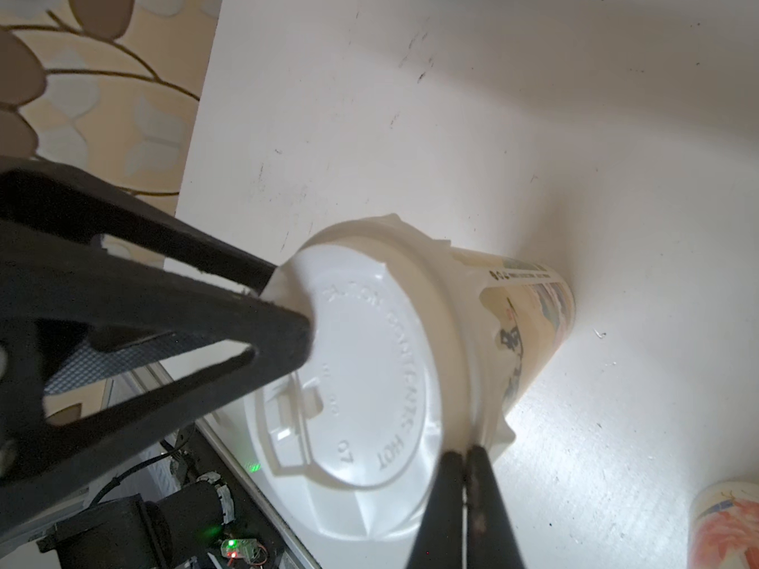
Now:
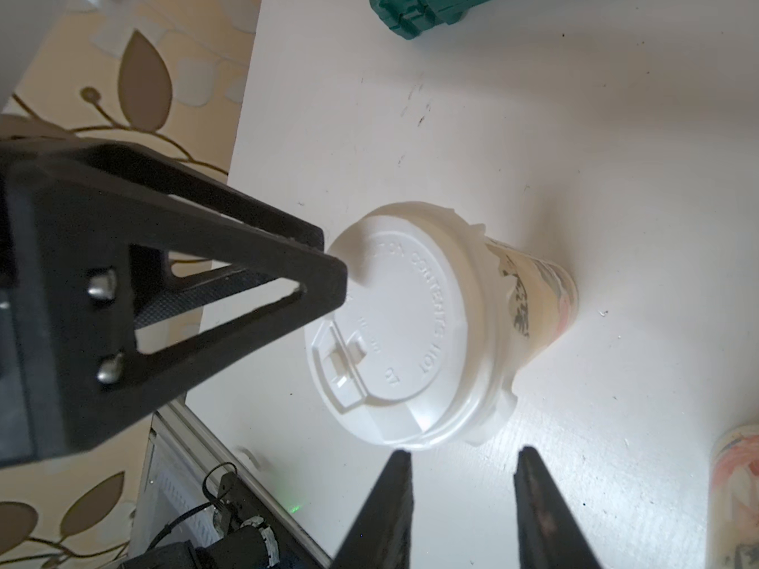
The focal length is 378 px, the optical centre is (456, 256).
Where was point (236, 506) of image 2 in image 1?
[193, 458]
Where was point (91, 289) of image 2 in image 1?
moved
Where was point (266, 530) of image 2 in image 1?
[222, 488]
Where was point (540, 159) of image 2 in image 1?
[553, 146]
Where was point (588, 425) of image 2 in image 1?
[566, 448]
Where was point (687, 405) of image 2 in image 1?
[677, 447]
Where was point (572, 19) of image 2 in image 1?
out of view
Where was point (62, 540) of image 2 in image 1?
hidden
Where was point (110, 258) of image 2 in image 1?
moved
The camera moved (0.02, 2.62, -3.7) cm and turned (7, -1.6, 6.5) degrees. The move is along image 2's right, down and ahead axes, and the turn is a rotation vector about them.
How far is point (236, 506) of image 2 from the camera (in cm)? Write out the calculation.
Match in image 1: (193, 458)
Lens distortion: small, but non-square pixels can throw off triangulation
Depth ≈ 46.4 cm
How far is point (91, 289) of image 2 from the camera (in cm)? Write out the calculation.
Match in image 1: it moved, so can't triangulate
Depth ≈ 8.8 cm
